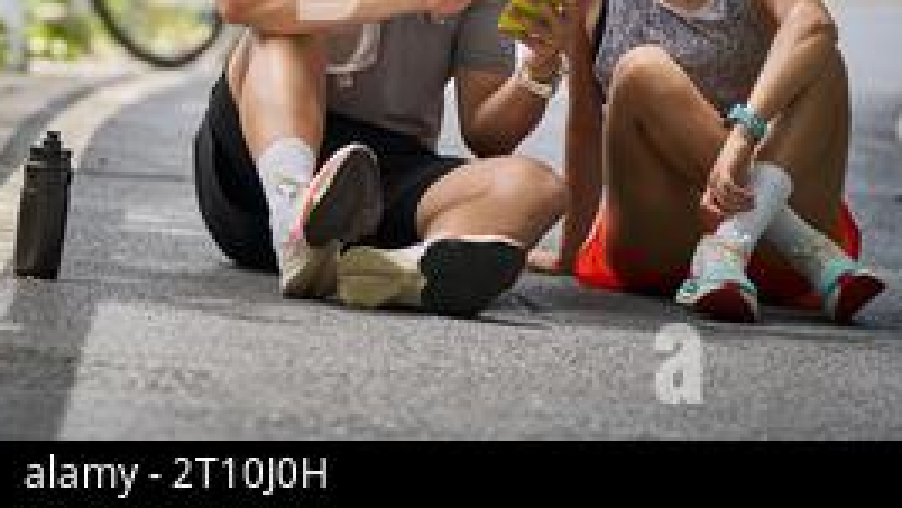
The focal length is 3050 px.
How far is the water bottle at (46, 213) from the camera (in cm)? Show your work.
Endpoints: (51, 129), (34, 278)
True size ≈ 31.5 cm
Apparent size = √((51 - 34)² + (278 - 129)²) = 150 px
Depth = focal length × true size / apparent size = 3050 × 31.5 / 150 = 640.5 cm
